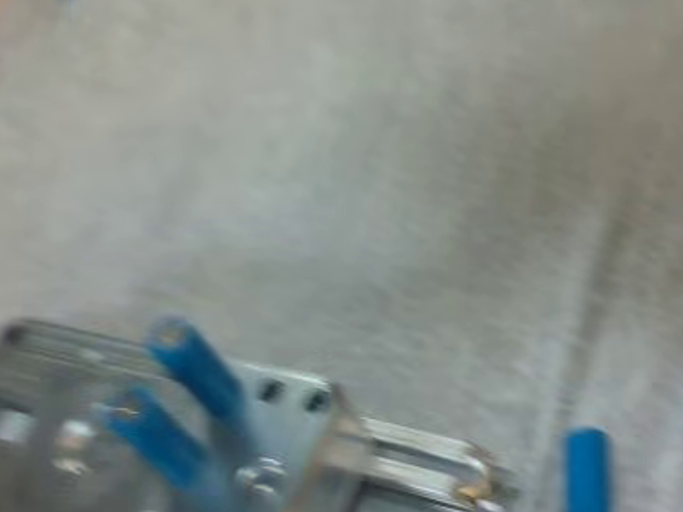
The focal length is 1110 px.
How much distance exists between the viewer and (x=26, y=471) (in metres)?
0.46

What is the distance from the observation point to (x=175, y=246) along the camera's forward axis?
0.60 meters

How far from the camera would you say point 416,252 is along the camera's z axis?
535mm

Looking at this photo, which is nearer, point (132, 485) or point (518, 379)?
point (132, 485)

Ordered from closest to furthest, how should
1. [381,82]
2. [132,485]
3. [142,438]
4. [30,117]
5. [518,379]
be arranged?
[142,438], [132,485], [518,379], [381,82], [30,117]

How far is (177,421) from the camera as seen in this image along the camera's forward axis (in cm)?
44.8

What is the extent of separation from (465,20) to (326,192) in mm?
133

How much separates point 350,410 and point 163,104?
306mm

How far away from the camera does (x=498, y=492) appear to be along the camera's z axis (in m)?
0.43

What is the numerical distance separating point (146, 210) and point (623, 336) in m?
0.28

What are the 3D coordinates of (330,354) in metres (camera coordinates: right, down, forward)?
(-0.005, 0.046, 0.515)

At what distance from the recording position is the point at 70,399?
477 mm

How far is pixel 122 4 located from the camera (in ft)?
2.50

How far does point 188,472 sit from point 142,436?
0.03 metres

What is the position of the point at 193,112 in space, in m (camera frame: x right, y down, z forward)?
(-0.085, -0.083, 0.663)

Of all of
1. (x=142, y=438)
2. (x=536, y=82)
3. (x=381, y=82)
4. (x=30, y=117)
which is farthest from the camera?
(x=30, y=117)

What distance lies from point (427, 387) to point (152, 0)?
0.38m

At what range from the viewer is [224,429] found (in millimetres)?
438

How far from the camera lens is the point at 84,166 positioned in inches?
26.33

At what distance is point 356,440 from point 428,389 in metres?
0.06

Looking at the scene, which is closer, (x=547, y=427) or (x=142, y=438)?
(x=142, y=438)

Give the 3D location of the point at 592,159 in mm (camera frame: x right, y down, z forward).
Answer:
(121, -47, 530)

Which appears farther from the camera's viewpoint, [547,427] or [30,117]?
[30,117]
